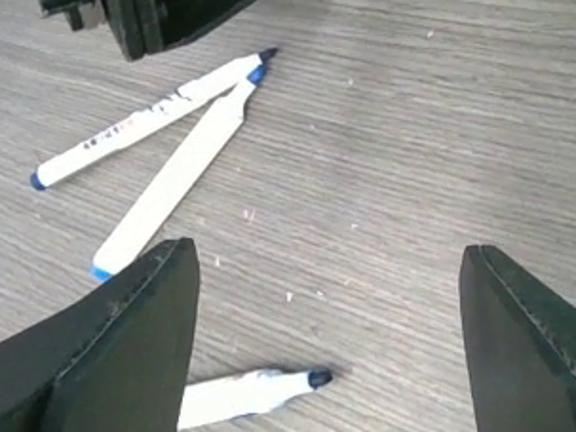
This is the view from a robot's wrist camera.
What is the depth value of pixel <147, 50>?
23.3 cm
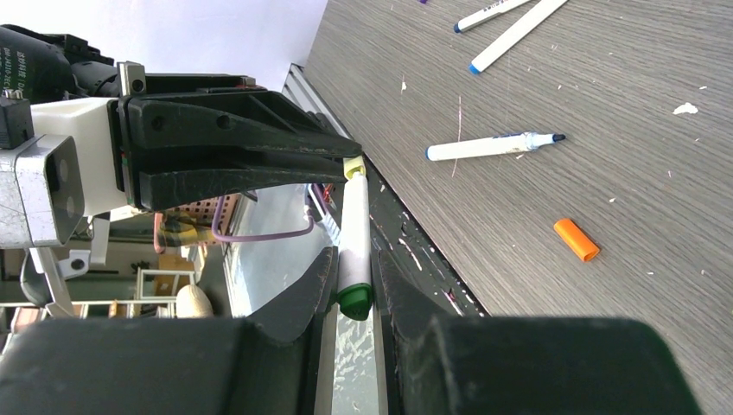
What is the depth value of pixel <476, 115>?
34.1 cm
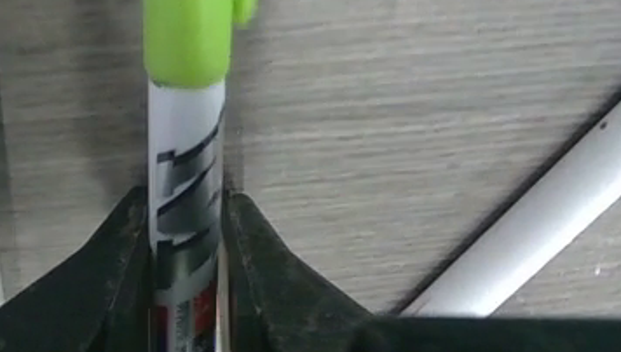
What is the depth value of pixel <276, 255>?
10.6 cm
